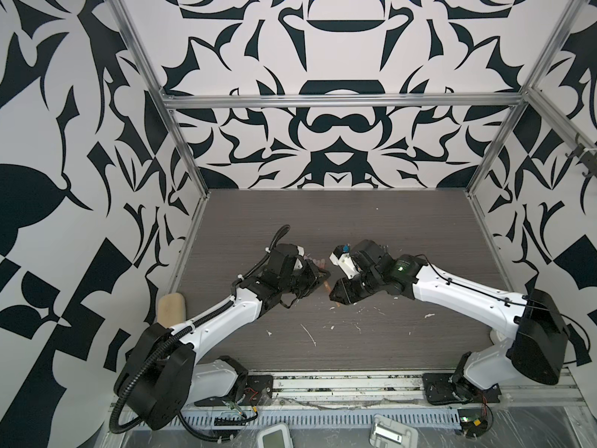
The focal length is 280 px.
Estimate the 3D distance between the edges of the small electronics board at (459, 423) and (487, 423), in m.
0.066
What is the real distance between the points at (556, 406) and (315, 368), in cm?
63.1
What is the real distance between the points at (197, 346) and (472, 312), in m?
0.465
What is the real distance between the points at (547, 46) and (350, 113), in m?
0.603
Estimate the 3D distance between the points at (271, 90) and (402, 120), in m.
0.476
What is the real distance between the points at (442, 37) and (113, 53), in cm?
92.2
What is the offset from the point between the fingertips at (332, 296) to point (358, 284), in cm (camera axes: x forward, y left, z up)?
-10.1, -6.0, 5.7
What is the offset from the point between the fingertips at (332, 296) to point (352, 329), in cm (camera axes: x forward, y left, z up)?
8.7, -6.2, -12.4
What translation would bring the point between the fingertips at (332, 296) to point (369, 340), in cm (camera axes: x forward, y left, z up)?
6.6, -11.1, -14.8
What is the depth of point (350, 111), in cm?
100.0
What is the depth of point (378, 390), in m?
0.762
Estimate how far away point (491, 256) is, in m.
1.079
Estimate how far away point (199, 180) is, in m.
1.199
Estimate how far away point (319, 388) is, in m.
0.762
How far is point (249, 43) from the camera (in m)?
0.826
